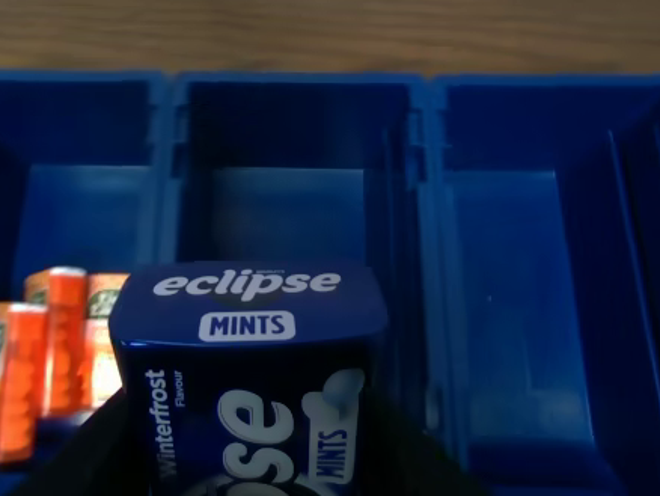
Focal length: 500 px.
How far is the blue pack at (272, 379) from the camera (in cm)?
6.9
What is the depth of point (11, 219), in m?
0.237
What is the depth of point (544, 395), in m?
0.223
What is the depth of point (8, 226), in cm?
23.4
